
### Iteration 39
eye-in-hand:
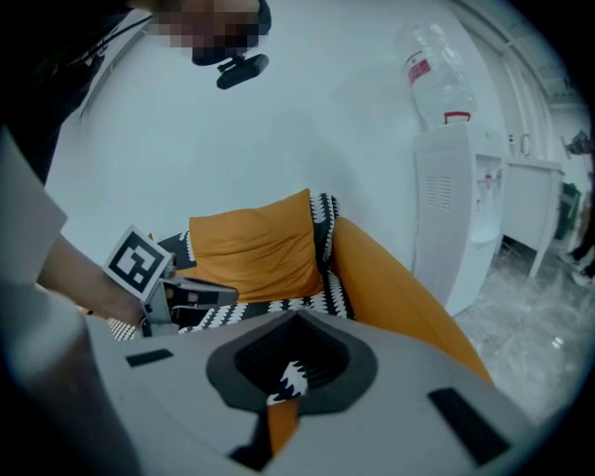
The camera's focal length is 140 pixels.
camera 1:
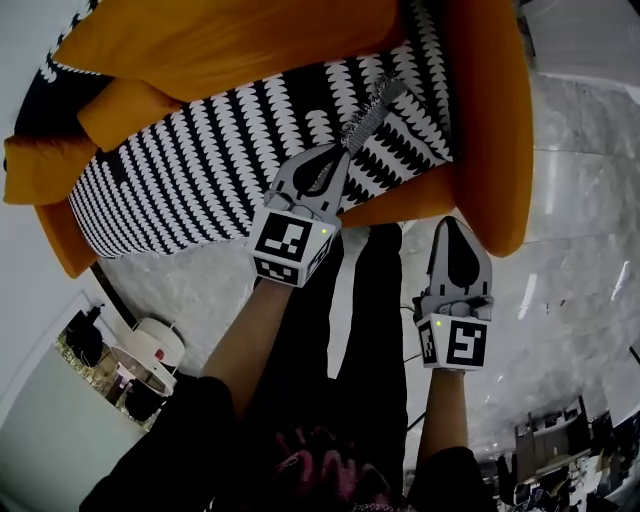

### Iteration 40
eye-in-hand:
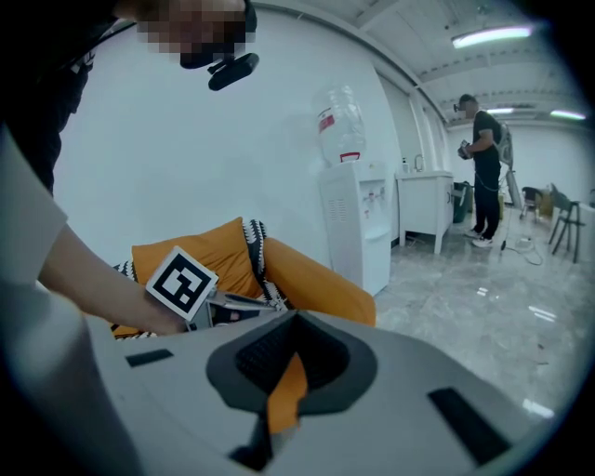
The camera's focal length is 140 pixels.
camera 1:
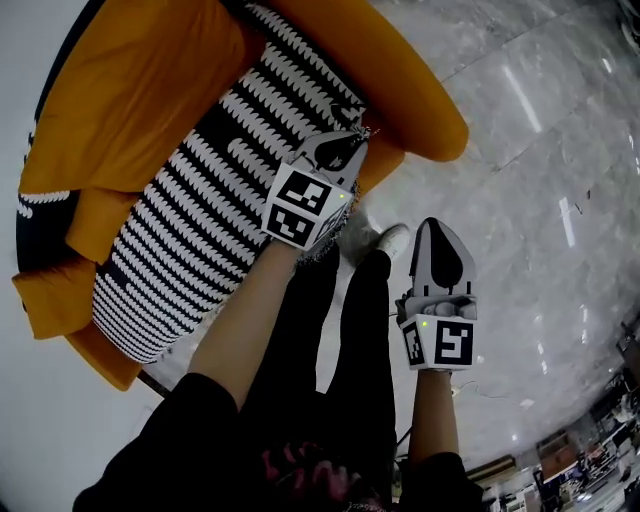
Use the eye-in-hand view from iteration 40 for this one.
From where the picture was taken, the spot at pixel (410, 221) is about 124.2 cm away.
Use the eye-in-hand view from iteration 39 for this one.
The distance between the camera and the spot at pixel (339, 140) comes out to 53.4 cm.
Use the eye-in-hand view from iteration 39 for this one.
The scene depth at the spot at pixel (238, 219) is 51.5 cm.
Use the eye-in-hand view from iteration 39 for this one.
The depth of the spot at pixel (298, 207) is 48.2 cm.
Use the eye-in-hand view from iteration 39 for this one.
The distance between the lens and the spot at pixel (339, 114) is 49.0 cm.
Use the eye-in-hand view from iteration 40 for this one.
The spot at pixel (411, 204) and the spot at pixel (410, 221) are 17.6 cm apart.
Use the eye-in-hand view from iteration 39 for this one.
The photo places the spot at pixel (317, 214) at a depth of 51.7 cm.
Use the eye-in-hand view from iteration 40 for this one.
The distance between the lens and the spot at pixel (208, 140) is 55.7 cm.
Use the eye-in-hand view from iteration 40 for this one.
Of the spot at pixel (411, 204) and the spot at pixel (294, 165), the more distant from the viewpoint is the spot at pixel (411, 204).
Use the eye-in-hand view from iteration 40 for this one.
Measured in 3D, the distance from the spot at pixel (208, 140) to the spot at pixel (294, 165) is 48.8 cm.
